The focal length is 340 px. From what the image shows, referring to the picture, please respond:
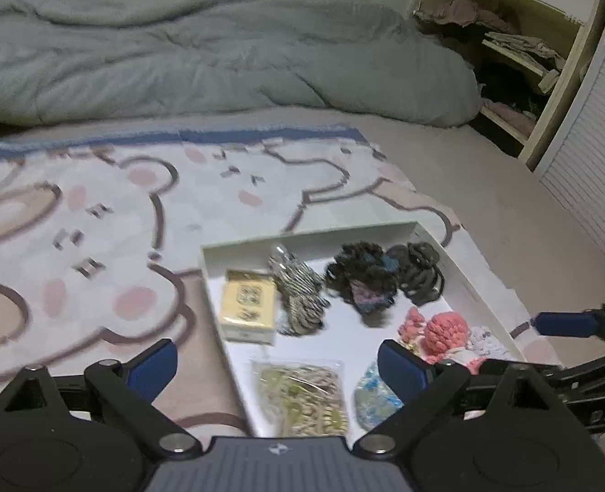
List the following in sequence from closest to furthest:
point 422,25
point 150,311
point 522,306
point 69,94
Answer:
1. point 150,311
2. point 522,306
3. point 69,94
4. point 422,25

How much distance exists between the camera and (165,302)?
33.6cm

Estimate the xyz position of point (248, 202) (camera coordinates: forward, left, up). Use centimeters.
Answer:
(49.6, 7.9, 6.4)

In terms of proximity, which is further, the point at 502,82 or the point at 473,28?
the point at 502,82

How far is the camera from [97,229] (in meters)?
0.375

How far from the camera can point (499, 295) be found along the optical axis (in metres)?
0.461

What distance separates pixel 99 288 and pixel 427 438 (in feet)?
1.180

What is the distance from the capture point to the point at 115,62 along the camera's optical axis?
60.4cm

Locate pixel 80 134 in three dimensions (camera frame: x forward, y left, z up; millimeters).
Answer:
(545, 435, 230)

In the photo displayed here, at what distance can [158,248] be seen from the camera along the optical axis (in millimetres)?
388

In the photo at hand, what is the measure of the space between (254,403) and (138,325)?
0.139 metres

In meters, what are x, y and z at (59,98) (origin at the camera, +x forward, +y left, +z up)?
(0.520, 0.491, 0.316)

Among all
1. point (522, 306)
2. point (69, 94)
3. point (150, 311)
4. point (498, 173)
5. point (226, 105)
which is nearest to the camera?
point (150, 311)

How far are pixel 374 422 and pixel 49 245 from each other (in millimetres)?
417

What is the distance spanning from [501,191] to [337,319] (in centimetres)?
71.9

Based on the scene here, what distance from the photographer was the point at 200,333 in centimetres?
32.1

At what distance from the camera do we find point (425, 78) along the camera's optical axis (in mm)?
1013

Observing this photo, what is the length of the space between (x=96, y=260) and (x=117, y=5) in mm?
953

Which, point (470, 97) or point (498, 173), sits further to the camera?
point (470, 97)

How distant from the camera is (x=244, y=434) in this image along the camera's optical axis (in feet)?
0.841

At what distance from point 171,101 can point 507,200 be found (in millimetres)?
868

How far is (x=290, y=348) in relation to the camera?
33.5 cm

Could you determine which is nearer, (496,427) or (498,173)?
(496,427)
